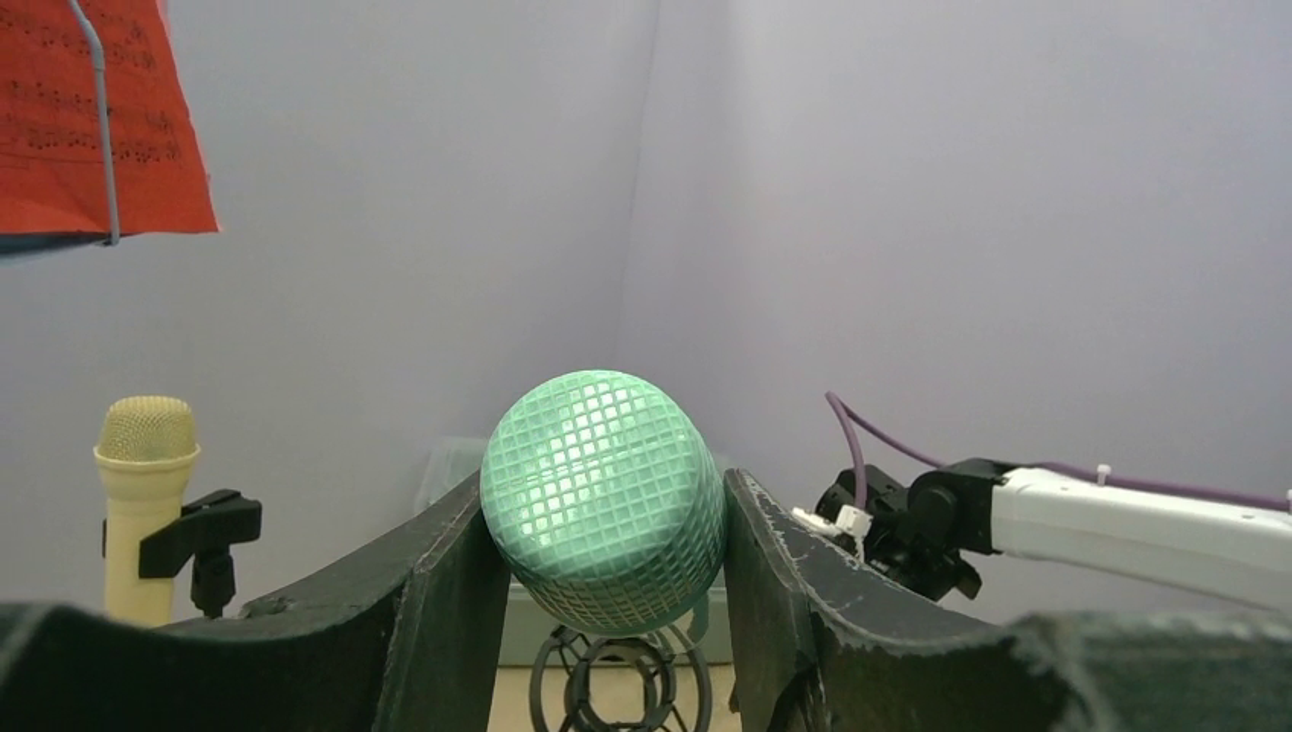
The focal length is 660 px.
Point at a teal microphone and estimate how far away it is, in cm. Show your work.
Pixel: (604, 502)
Endpoints: (581, 630), (627, 375)
Apparent size = sqrt((627 - 581)^2 + (630 - 375)^2) = 259 px
Real size ≈ 4.4 cm
Distance = focal length * real size / apparent size = 660 * 4.4 / 259 = 11.2 cm
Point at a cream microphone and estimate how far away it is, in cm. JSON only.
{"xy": [145, 450], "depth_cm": 36.6}
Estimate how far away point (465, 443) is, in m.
0.836
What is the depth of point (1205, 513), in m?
0.381
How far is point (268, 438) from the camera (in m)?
0.701
